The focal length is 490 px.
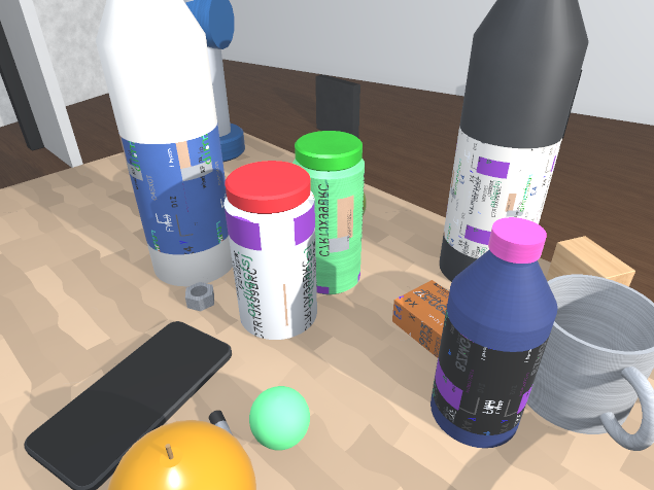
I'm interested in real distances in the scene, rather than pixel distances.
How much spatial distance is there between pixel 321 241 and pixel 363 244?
126mm

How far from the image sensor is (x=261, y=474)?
0.333 meters

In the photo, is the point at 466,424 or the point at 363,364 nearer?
the point at 466,424

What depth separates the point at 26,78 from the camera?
229.3 cm

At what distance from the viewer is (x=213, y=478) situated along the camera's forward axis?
257 millimetres

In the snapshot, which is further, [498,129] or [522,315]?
[498,129]

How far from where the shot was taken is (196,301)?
46.4 cm

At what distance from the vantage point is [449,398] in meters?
0.340

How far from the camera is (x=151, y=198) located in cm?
44.8

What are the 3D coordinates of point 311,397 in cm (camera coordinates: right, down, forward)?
(-1.2, 12.1, 38.6)

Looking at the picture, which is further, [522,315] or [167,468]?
[522,315]

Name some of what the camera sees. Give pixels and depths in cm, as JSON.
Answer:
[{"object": "mug", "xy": [593, 374], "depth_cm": 32.6}, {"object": "phone", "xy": [126, 406], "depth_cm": 37.0}, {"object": "nut", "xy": [200, 296], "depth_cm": 46.8}, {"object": "jar", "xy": [335, 205], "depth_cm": 42.7}]

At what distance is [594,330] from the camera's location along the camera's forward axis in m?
0.399

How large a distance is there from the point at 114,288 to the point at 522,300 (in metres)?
0.396

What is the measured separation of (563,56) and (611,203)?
6.379 ft

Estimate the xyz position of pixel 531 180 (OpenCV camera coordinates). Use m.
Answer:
(0.177, -0.055, 0.421)

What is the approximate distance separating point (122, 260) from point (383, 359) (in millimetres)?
312

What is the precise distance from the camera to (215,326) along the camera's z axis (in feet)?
1.486
